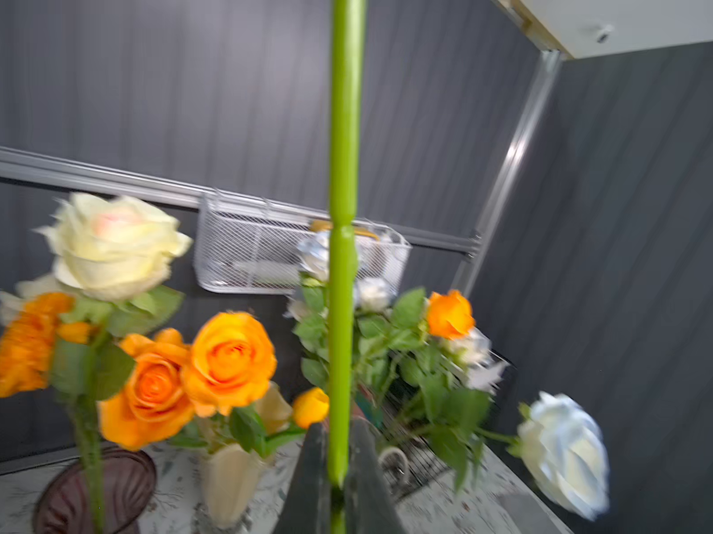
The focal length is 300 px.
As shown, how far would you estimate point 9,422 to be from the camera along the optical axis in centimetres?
43.9

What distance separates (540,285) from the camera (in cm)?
77.0

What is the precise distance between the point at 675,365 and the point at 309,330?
2.250ft

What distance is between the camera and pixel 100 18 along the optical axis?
0.330 metres

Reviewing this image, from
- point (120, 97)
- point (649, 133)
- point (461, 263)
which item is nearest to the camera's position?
point (120, 97)

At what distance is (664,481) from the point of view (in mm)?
611

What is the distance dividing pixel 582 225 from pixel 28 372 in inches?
35.80

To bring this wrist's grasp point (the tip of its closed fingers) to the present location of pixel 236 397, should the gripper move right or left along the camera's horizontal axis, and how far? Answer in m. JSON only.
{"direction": "left", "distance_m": 0.080}

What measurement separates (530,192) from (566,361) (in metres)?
0.385

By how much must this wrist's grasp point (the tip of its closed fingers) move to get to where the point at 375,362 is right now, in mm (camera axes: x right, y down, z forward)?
(36, 90, 379)

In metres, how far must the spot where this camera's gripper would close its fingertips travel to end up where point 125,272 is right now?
0.169

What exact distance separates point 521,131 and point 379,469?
910mm

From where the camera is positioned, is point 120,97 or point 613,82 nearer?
point 120,97

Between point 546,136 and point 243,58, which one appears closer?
point 243,58

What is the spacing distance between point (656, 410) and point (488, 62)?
733 millimetres

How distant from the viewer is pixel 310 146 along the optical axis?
0.534 metres

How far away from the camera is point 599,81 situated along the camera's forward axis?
2.283 ft

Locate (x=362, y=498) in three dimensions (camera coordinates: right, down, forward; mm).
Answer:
(1, 46, 64)

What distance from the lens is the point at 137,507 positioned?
11.04 inches

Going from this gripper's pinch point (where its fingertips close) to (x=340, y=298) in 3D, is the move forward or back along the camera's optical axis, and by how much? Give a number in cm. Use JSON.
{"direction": "back", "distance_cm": 3.7}

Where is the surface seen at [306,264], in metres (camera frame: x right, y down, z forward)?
(-0.060, -0.002, 0.346)

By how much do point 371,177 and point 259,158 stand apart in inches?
9.39

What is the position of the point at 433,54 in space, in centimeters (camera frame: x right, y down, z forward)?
(14.9, -39.2, 60.5)

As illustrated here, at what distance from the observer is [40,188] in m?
0.358

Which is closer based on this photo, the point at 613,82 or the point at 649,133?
the point at 649,133

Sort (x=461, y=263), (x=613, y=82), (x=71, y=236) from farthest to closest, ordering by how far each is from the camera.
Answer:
1. (x=461, y=263)
2. (x=613, y=82)
3. (x=71, y=236)

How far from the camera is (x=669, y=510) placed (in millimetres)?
605
